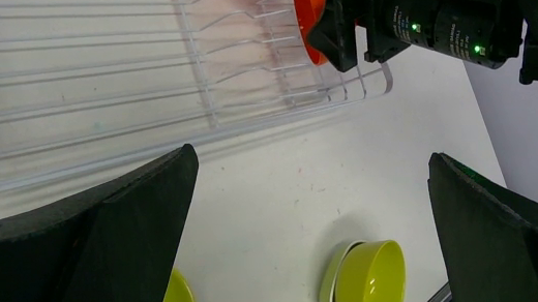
**Which side of the rack near x=141, y=49 are the gripper jaws on in the image, right or left?**
right

**Would the fingertips overshoot the level of the rack near x=141, y=49 were the gripper moved 10 cm forward along its axis? (yes/no)**
No

